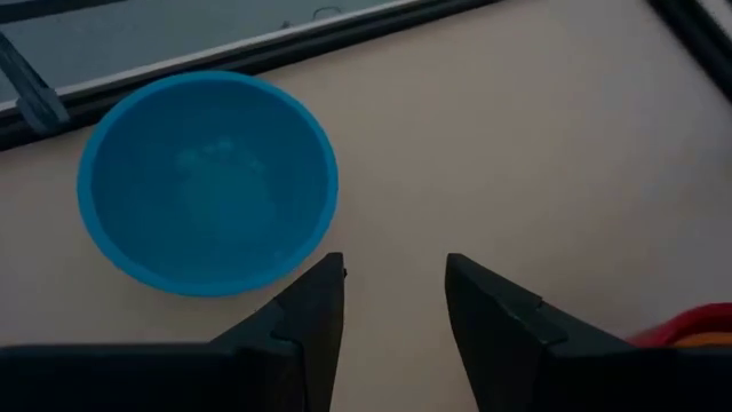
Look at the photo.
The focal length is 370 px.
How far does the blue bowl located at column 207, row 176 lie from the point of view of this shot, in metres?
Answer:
0.296 metres
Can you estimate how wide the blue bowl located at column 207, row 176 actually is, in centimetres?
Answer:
15.5 centimetres
